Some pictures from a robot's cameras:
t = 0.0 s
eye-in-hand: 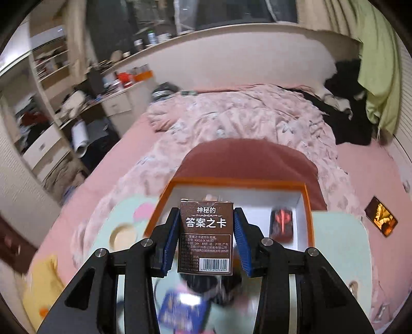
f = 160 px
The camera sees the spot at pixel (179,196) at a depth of 292 mm.
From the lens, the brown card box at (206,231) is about 105 mm away.
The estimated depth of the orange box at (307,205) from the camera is 193 mm.
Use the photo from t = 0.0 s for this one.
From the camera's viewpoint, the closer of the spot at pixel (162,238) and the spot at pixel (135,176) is the spot at pixel (162,238).
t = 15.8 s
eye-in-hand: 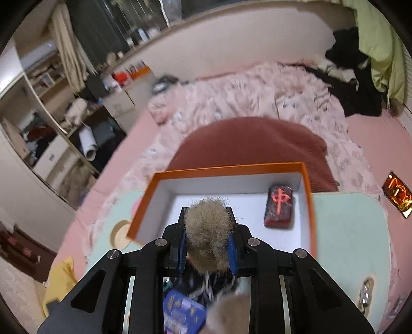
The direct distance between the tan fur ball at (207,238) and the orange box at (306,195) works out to 153 mm.
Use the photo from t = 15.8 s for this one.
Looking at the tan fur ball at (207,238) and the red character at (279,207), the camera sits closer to the tan fur ball.
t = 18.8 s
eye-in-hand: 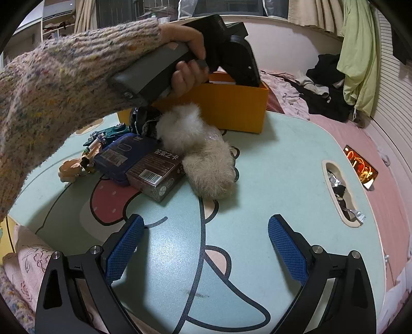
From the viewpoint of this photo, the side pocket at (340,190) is 134 mm away.
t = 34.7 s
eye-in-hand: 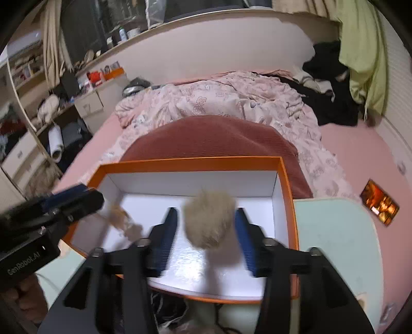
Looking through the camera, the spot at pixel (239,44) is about 814 mm away.
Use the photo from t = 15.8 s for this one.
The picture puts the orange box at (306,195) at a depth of 174 mm.
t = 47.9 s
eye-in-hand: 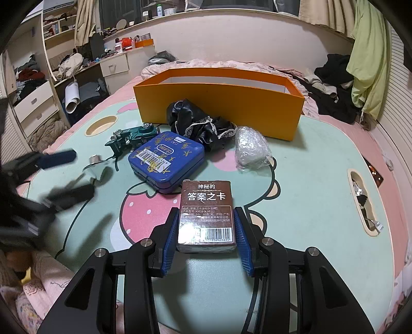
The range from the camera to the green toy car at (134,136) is 179 mm.
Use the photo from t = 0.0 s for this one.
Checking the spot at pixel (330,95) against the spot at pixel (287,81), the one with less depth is the spot at pixel (330,95).
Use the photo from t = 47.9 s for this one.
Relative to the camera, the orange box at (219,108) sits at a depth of 188 mm.
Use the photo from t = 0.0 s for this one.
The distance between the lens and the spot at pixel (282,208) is 256 mm.
